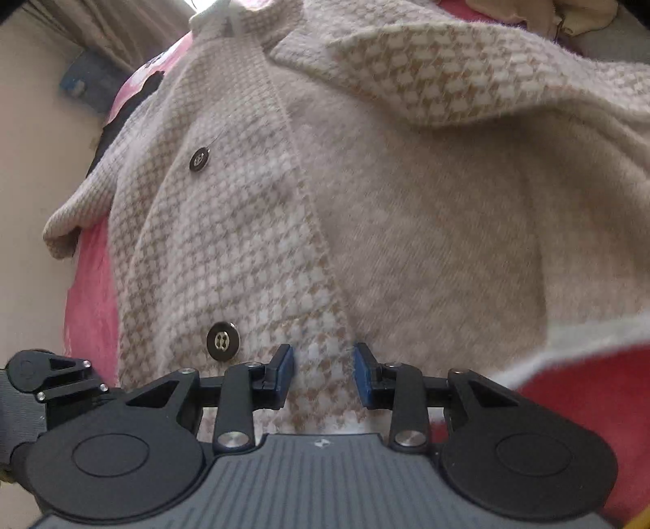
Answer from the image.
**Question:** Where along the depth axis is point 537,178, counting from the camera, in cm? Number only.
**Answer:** 12.0

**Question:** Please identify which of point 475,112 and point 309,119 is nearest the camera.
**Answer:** point 475,112

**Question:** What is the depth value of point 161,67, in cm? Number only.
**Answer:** 46.8

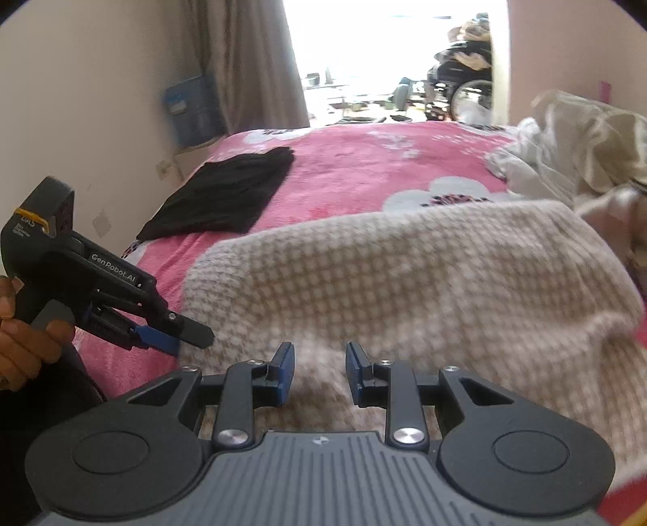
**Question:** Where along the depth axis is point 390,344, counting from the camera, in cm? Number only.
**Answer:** 21.2

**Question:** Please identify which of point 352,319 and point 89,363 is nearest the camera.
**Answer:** point 352,319

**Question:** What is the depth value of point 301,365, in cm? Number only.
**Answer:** 20.8

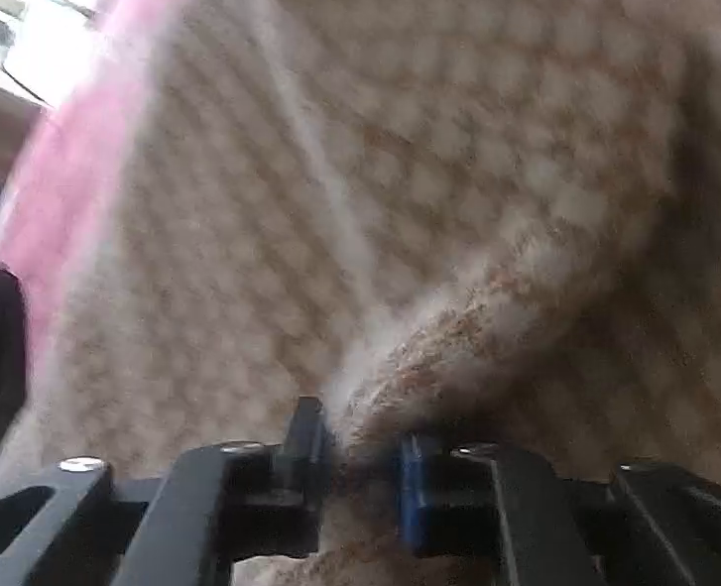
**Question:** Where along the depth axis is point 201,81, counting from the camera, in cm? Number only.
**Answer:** 19.4

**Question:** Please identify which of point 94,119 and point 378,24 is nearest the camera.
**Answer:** point 378,24

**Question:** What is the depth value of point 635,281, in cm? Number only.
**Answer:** 13.5

